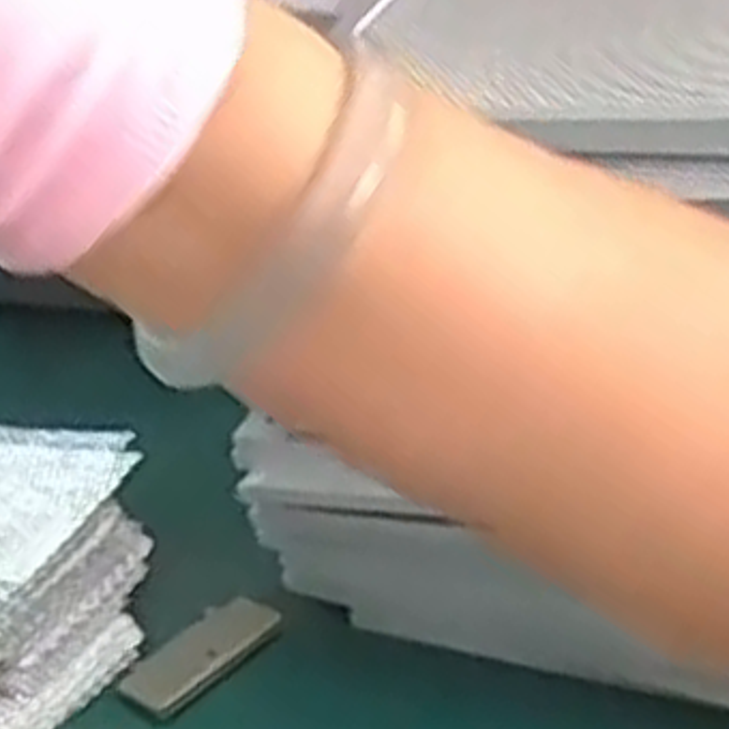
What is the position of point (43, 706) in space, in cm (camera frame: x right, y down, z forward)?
(-15.9, 17.2, 80.1)

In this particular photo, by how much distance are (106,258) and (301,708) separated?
0.551m

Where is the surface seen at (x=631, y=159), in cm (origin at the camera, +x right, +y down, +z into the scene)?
(10.4, -8.0, 57.3)

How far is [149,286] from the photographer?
0.283 metres

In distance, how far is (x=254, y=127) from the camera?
0.265 metres

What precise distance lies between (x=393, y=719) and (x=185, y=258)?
21.64 inches

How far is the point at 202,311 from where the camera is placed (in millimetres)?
283

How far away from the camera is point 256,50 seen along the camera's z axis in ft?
0.881

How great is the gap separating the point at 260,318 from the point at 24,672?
557 mm

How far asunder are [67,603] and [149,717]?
0.072 m

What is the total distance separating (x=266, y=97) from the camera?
0.874ft

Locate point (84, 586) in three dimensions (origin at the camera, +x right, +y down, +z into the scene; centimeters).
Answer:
(-14.4, 11.4, 81.7)

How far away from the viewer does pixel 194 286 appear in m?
0.279

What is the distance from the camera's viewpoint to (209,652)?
2.733 ft

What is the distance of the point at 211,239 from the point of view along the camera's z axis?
0.891 ft

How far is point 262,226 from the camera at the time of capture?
0.880 ft
